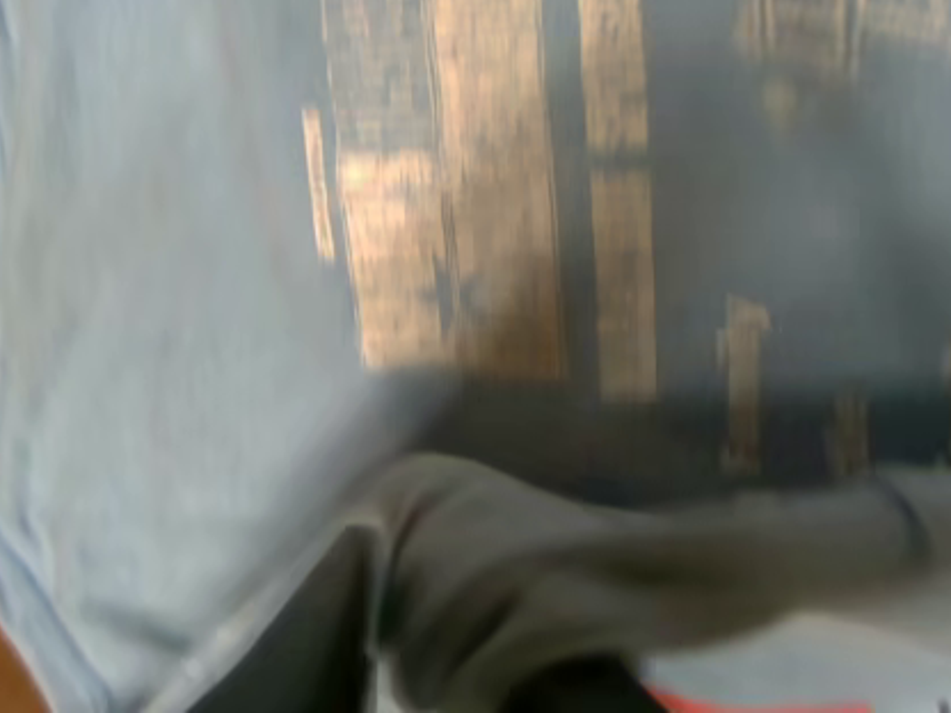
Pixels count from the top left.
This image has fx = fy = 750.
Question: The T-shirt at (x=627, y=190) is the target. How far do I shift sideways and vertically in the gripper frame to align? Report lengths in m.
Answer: It's 0.040 meters right and 0.025 meters up in the gripper's frame.

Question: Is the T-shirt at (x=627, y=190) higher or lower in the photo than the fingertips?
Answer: The T-shirt at (x=627, y=190) is higher in the photo.

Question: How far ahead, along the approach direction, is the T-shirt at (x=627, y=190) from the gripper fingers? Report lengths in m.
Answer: Roughly 0.079 meters ahead of the tips.

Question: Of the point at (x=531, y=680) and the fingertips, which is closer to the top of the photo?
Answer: The fingertips are closer to the top edge than the point at (x=531, y=680).

